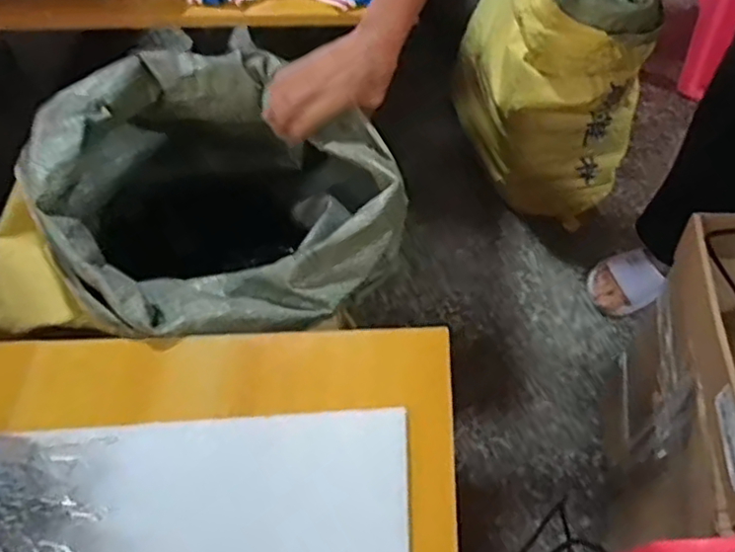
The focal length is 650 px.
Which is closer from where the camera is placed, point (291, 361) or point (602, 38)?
point (291, 361)

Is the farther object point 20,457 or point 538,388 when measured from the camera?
point 538,388

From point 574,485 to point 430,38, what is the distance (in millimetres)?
940

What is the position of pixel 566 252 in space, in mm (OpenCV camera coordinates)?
(409, -49, 1264)

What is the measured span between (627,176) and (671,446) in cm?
73.1

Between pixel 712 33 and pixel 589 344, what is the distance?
72.7 centimetres

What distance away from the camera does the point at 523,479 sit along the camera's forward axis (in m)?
1.024

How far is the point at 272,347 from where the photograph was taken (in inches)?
21.68

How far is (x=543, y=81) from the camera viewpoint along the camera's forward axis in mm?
989

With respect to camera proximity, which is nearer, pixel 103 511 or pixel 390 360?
pixel 103 511

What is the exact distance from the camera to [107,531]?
47.6 centimetres

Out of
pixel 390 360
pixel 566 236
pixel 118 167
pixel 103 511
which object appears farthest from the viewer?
pixel 566 236

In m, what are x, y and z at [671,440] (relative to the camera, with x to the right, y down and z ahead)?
(0.340, 0.181, 0.696)

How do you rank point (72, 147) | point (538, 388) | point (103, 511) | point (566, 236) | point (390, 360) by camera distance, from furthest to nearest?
point (566, 236) > point (538, 388) > point (72, 147) > point (390, 360) > point (103, 511)

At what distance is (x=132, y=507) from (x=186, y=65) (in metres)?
0.458

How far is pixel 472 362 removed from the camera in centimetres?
115.5

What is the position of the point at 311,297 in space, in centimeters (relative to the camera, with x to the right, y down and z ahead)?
(-4.5, 1.6, 60.5)

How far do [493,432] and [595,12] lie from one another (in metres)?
0.680

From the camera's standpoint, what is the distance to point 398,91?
55.99 inches

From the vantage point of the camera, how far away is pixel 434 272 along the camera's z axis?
48.96 inches

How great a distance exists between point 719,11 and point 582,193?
1.587 ft

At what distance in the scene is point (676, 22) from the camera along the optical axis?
1.629 meters

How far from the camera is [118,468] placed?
496mm
